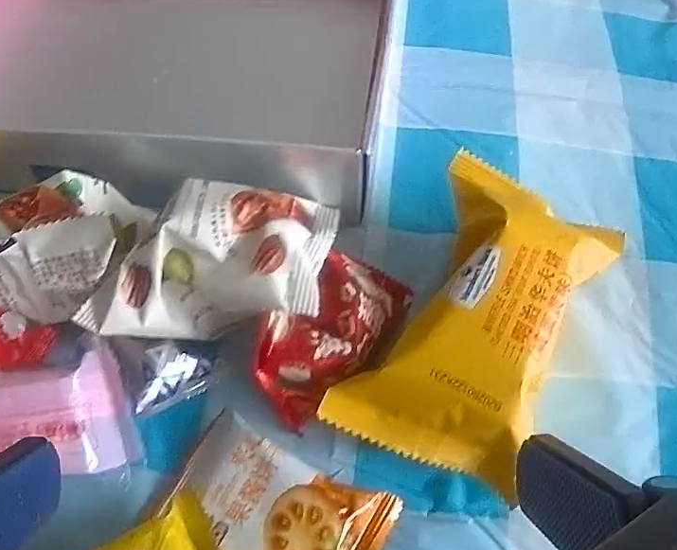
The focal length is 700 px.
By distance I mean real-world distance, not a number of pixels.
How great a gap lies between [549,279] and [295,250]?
0.273 feet

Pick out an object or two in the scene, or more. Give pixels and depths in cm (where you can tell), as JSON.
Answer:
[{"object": "pink packet", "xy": [9, 419]}, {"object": "empty pink-lined box", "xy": [161, 52], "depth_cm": 34.2}, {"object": "orange lotus-root packet", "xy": [303, 525], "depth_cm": 21.2}, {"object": "yellow cake packet", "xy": [492, 335], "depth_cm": 21.6}]

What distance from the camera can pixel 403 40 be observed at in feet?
1.129

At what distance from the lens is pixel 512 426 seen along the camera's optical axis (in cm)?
21.0

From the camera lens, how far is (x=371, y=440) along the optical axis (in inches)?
9.39

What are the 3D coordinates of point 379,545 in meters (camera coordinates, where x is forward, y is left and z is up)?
(0.214, -0.014, -0.086)

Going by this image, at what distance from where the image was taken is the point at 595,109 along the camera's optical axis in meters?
0.319

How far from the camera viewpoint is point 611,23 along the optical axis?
0.356 m

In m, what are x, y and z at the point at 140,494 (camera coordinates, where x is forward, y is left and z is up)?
(0.229, 0.068, -0.076)

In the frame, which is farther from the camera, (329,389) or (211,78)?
(211,78)

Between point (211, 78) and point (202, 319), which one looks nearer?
point (202, 319)

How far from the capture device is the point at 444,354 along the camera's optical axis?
216 mm

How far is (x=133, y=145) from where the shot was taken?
258mm

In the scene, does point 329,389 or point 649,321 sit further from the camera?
point 649,321

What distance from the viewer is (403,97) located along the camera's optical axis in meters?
0.323

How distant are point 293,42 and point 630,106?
0.172 meters

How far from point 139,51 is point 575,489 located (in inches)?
12.37

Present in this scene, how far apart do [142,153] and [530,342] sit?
158mm
